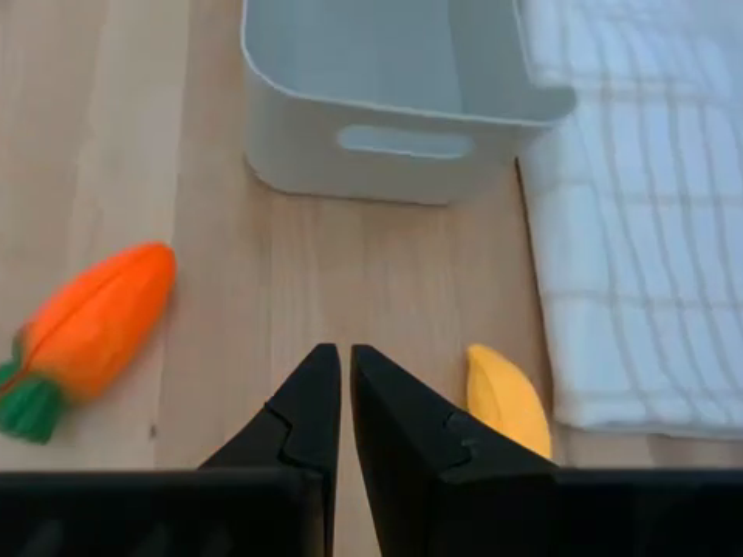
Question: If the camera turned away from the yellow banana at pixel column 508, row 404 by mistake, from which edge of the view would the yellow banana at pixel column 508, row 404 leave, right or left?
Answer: Right.

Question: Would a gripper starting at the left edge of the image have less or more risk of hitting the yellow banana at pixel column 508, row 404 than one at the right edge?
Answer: Less.

